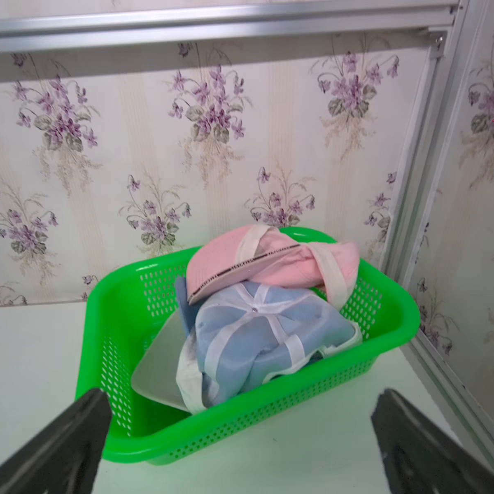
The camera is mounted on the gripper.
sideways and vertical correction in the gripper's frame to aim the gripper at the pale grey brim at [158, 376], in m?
0.101 m to the left / 0.209 m down

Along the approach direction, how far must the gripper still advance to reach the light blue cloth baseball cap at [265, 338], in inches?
about 5.6 in

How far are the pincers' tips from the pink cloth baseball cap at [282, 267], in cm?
about 24.4 cm

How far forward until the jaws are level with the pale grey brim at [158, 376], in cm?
about 18.3 cm

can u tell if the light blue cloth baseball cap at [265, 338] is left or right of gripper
right

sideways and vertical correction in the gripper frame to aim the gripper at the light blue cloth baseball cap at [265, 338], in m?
0.028 m to the right / 0.109 m down

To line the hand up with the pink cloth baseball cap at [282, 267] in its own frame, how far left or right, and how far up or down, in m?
0.054 m to the right / 0.082 m down

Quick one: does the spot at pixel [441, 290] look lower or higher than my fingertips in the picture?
higher

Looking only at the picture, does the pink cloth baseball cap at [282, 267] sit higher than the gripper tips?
yes

